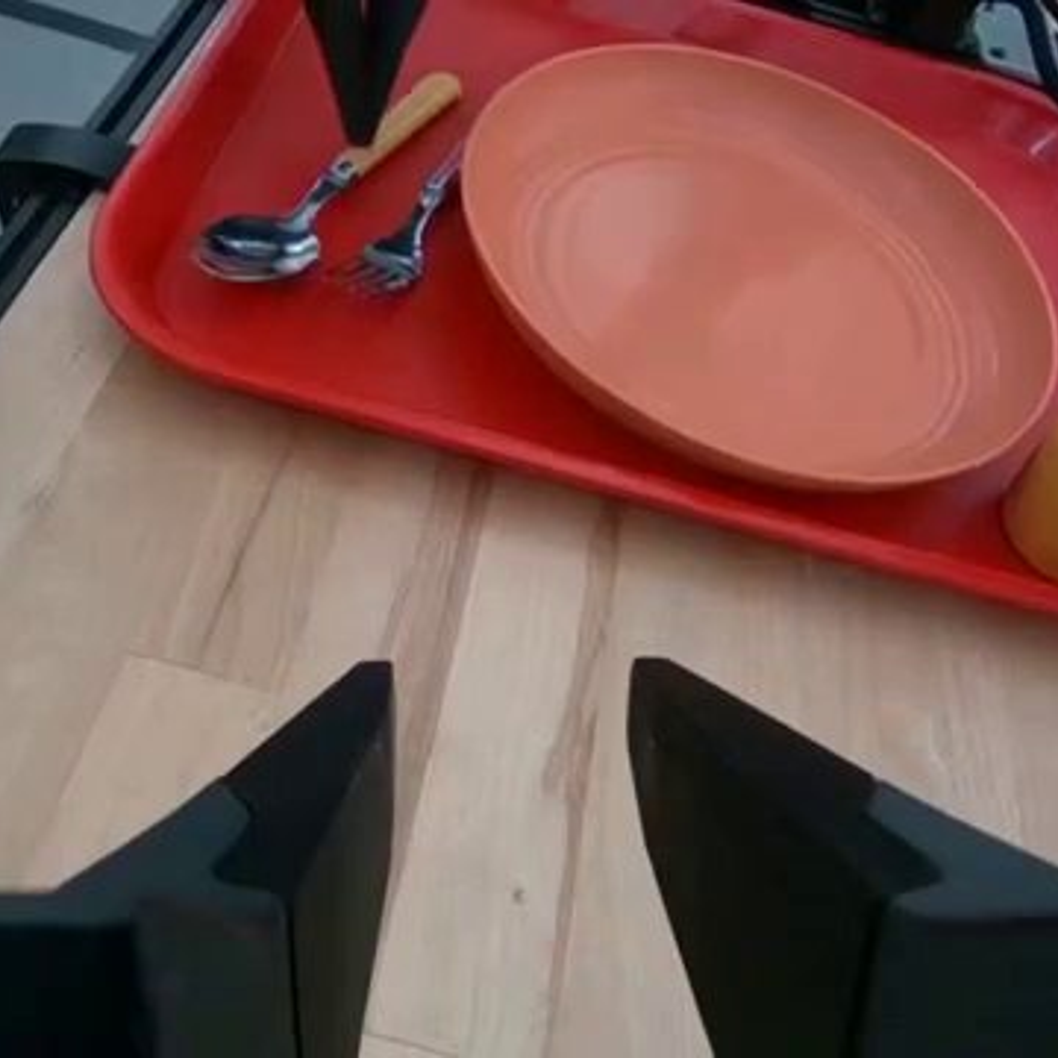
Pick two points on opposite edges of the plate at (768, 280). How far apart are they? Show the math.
Real size ~ 23.8 cm
Opposite edges: (473, 130), (1038, 413)
Size in the image = sqrt((1038 - 473)**2 + (413 - 130)**2) = 632 px
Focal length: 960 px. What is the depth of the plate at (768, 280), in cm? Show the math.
Distance from the camera = focal length * real size / size in the image = 960 * 23.8 / 632 = 36.2 cm
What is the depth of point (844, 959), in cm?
6.1
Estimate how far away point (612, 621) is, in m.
0.307
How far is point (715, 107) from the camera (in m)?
0.435
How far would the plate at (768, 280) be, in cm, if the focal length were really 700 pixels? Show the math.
Distance from the camera = focal length * real size / size in the image = 700 * 23.8 / 632 = 26.4 cm
